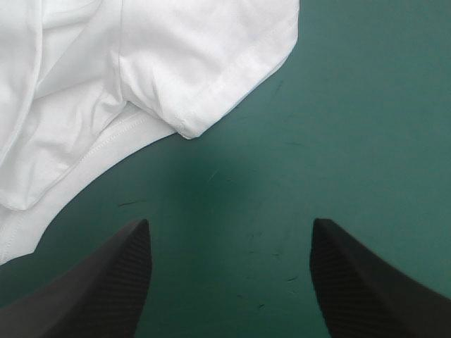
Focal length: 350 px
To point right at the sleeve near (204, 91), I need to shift 1.7 cm to the left and 2.5 cm up.
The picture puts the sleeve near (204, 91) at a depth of 25.6 cm.
